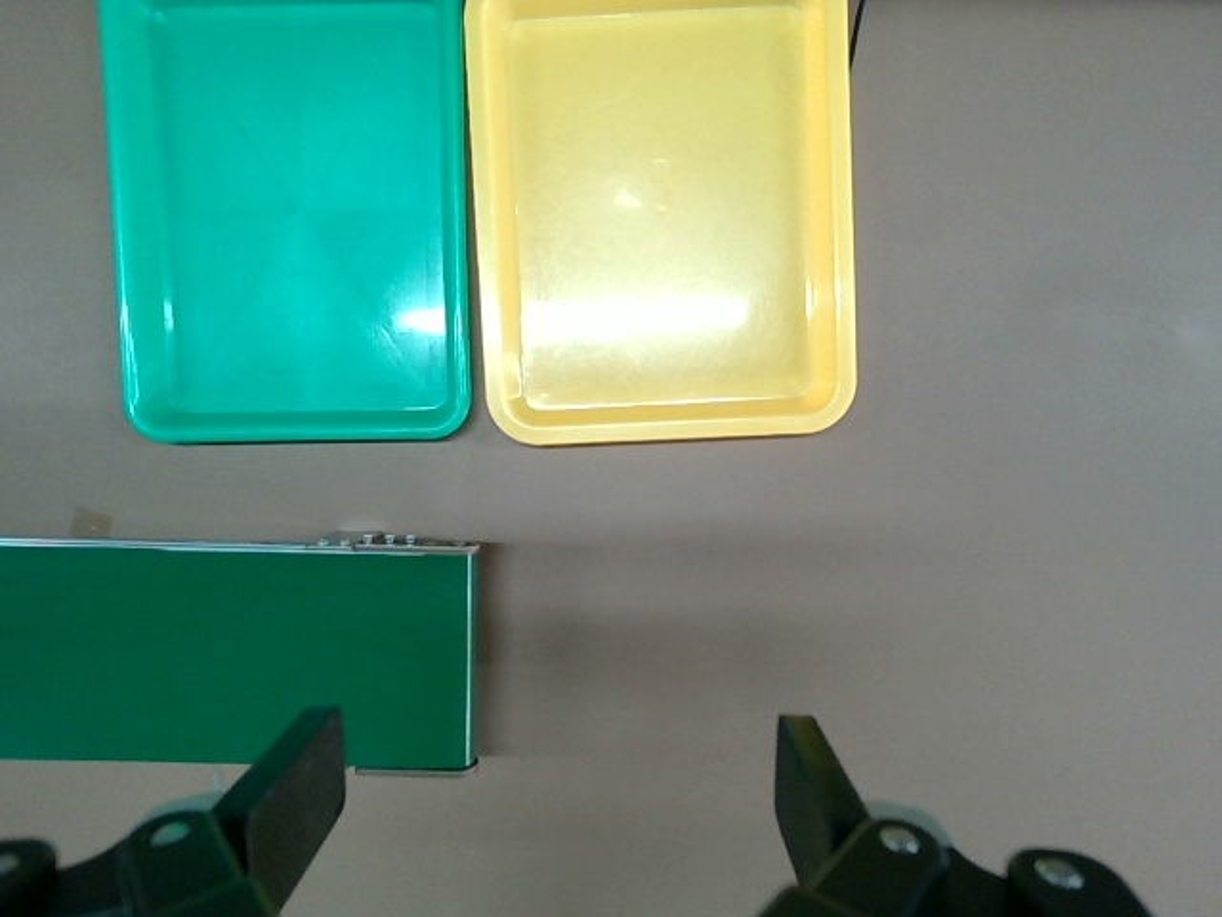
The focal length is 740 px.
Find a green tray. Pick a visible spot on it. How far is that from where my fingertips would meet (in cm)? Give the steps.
Where the fingertips would meet: pixel (567, 730), depth ≈ 16.4 cm
Green tray: pixel (287, 134), depth ≈ 54.1 cm
Ahead = object depth − fingertip depth = 54.1 − 16.4 = 37.7 cm
Right of the fingertips ≈ -23.1 cm
Down from the fingertips ≈ -30.1 cm
Total distance = √(ahead² + right² + down²) = √(37.7² + (-23.1)² + (-30.1)²) = 53.5 cm
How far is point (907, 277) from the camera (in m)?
0.546
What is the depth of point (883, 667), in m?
0.567
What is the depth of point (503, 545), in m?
0.560
